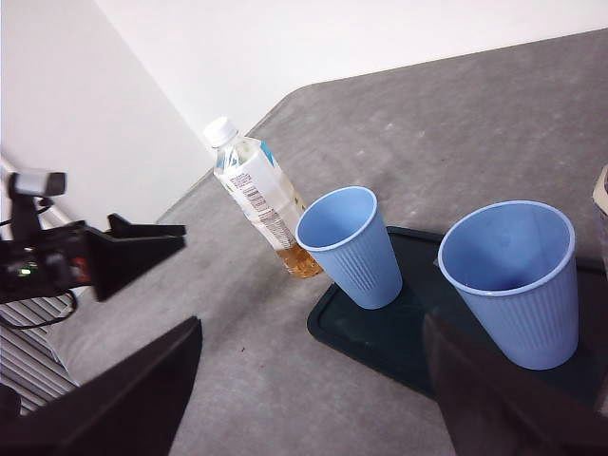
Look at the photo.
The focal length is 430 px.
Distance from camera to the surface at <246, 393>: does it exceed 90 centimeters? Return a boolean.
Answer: False
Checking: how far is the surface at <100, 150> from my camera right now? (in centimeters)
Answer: 110.0 centimeters.
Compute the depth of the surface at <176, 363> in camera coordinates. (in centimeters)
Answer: 10.2 centimeters.
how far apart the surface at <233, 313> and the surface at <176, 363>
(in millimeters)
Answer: 432 millimeters.
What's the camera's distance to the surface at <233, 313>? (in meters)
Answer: 0.523 meters.
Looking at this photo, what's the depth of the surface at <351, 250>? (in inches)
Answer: 14.1 inches.
